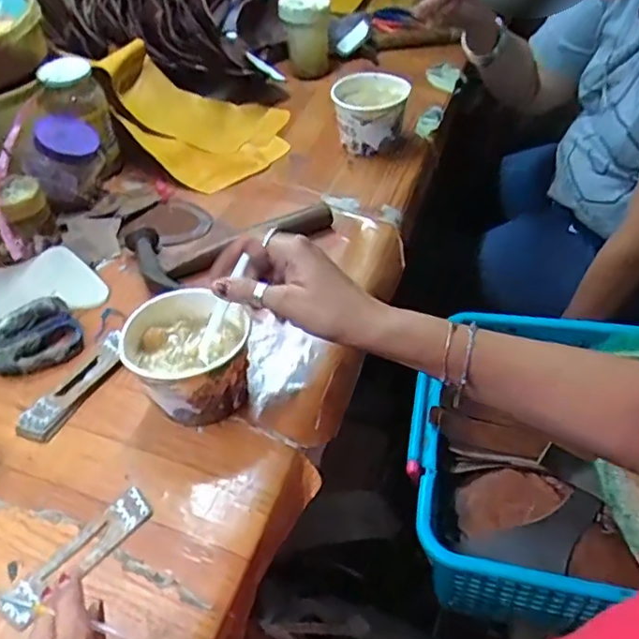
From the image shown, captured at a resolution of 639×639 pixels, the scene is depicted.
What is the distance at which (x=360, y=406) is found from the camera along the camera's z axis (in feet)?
3.915

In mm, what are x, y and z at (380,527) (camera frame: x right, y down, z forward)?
(91, 308, 918)

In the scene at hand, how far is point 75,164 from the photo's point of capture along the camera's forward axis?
0.698 meters

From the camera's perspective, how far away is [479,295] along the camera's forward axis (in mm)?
1068

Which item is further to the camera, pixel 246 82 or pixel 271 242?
pixel 246 82

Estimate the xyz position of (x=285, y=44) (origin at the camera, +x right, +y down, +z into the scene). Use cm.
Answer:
(-5.7, -45.8, 101.1)

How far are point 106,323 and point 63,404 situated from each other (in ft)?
0.334

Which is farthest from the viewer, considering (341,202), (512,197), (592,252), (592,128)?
(512,197)

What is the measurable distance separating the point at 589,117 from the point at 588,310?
0.259 metres

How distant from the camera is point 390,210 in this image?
0.703m

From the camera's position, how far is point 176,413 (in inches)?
19.55

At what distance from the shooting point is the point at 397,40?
109.1 centimetres

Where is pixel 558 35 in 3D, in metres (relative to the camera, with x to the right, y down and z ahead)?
(0.321, -0.381, 0.809)

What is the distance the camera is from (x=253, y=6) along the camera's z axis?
111.4 cm

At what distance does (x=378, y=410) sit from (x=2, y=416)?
77.2cm

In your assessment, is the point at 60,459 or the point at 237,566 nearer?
the point at 237,566

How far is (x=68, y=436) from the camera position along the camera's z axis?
1.669 feet

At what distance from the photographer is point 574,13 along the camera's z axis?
2.420 ft

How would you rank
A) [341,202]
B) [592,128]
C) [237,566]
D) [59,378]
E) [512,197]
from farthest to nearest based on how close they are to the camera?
[512,197]
[592,128]
[341,202]
[59,378]
[237,566]

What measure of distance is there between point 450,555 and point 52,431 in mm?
351

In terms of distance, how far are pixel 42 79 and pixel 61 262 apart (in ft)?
0.807

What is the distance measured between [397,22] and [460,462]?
2.756ft

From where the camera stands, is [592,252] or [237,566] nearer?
[237,566]
